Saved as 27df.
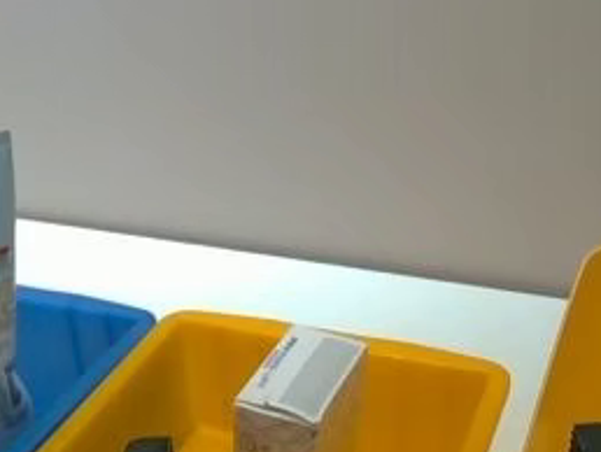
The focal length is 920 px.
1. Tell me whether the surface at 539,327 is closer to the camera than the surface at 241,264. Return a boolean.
true
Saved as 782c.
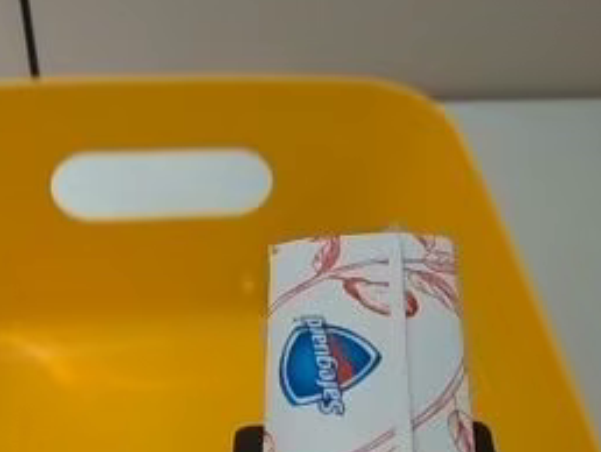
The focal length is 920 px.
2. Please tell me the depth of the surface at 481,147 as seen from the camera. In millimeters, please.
It's about 461 mm away.
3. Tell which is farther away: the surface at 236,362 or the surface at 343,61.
The surface at 343,61, by depth.
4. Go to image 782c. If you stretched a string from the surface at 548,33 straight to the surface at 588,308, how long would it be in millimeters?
Looks like 144 mm.
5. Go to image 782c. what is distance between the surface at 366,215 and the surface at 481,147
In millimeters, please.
Estimated: 125 mm.
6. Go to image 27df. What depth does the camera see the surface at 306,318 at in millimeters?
Estimated at 586 mm.
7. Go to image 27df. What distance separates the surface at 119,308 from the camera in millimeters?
Somewhere near 482 mm.
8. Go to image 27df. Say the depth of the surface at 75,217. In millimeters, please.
I'd estimate 708 mm.
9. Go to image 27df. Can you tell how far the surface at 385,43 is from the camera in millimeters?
Looks like 552 mm.
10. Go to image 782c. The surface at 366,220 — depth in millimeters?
360 mm.
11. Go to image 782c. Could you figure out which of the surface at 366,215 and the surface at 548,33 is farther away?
The surface at 548,33 lies farther out.
